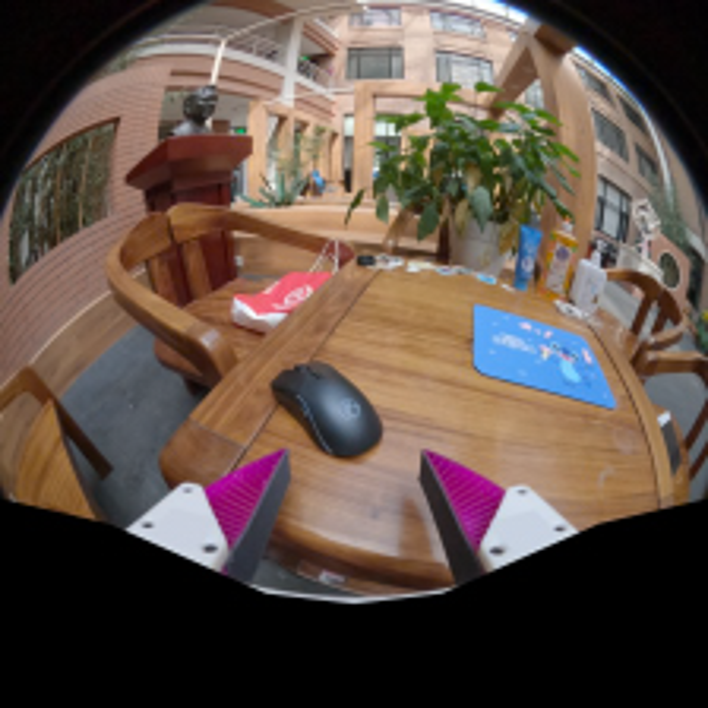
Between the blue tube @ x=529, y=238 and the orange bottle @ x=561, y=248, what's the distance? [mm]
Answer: 87
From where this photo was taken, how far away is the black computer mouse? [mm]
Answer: 236
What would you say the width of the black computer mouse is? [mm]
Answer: 58
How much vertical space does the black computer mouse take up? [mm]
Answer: 31
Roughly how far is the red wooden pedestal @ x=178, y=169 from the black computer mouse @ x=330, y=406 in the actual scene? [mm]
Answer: 1425
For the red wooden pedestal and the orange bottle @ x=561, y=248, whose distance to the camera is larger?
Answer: red wooden pedestal
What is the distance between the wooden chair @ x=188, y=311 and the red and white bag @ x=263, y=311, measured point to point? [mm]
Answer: 378
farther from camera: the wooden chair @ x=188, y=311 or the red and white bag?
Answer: wooden chair
